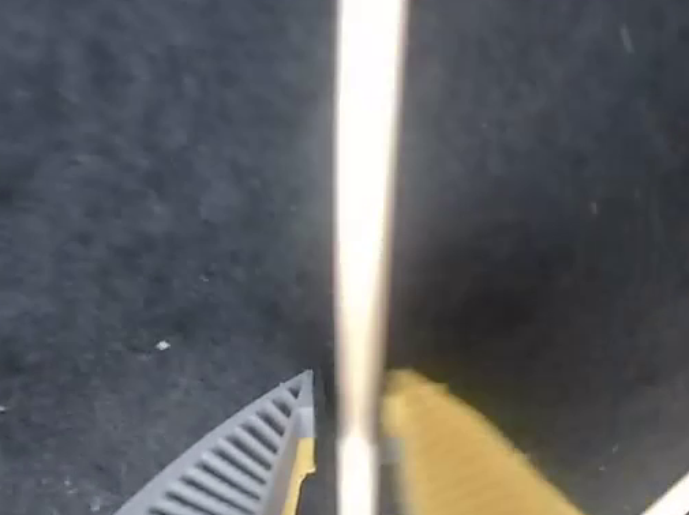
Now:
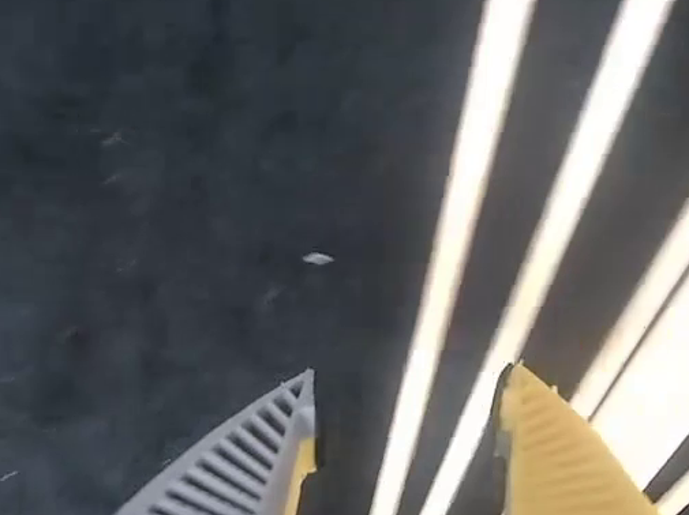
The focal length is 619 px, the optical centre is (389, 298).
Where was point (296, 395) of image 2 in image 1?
on the gripper
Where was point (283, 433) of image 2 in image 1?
on the gripper
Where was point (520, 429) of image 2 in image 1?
on the gripper
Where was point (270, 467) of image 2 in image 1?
on the gripper
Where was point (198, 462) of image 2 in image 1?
on the gripper
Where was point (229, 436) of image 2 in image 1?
on the gripper
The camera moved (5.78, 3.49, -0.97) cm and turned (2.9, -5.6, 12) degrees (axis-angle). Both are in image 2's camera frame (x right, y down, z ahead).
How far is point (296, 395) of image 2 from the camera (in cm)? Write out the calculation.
Same point in image 1: it moves with the camera, so can't triangulate
Depth ≈ 11.9 cm
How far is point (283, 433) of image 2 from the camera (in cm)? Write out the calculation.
Same point in image 1: it moves with the camera, so can't triangulate
Depth ≈ 10.6 cm
